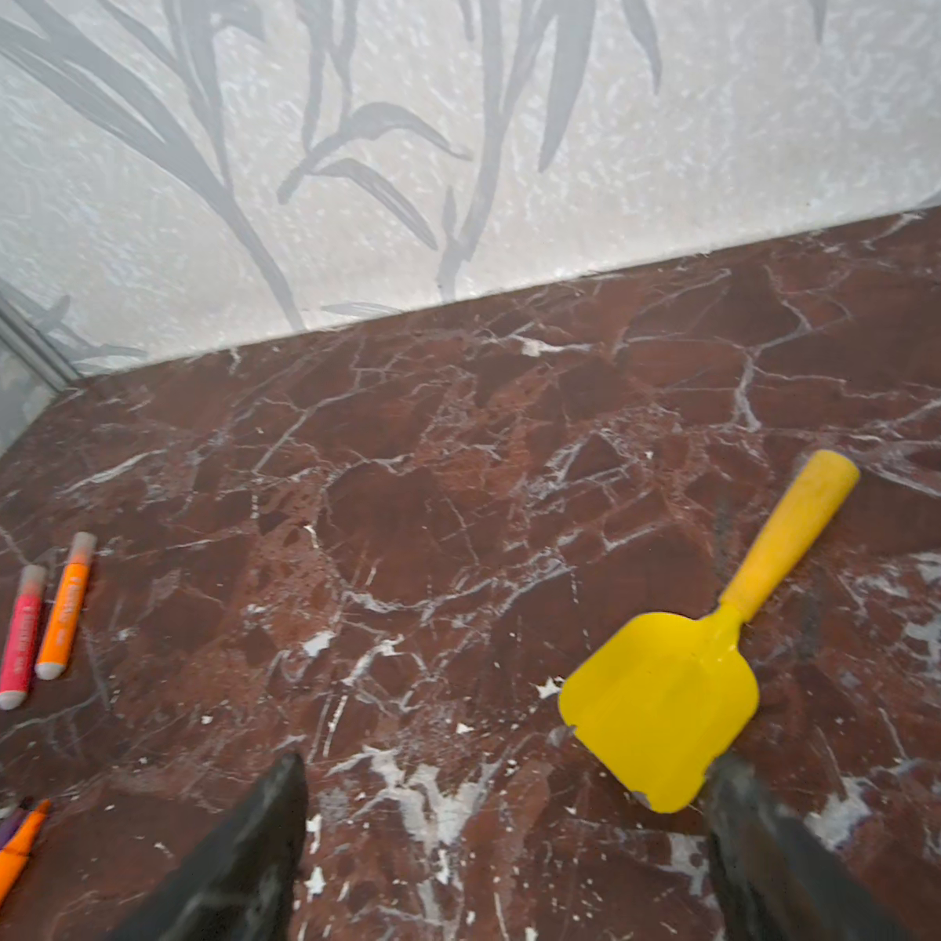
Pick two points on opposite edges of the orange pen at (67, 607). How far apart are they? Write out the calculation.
Actual size ~ 12.9 cm
Edge pixels: (46, 679), (90, 534)
Apparent size = sqrt((90 - 46)**2 + (679 - 534)**2) = 152 px
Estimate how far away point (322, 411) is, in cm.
51.4
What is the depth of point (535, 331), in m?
0.498
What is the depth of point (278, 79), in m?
0.487
